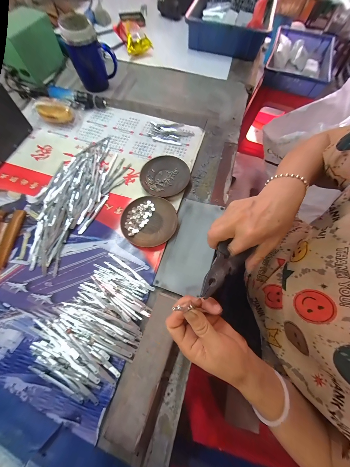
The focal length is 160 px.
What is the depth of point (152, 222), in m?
0.33
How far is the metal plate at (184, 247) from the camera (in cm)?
31.9
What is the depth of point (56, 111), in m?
0.41
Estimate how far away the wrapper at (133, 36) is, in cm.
57.6
